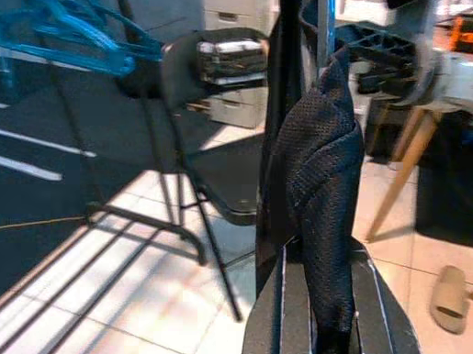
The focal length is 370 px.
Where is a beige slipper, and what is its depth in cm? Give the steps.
Position in the image: (449, 304)
Opposite edges: (432, 296), (468, 302)
Size in pixels = √((468 - 432)² + (302 - 296)²) = 36 px
Physical size ≈ 10.7 cm
Distance = focal length · physical size / size in pixels = 370 · 10.7 / 36 = 110.0 cm
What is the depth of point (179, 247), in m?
1.226
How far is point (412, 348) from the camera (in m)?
0.066
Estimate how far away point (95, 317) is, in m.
1.019
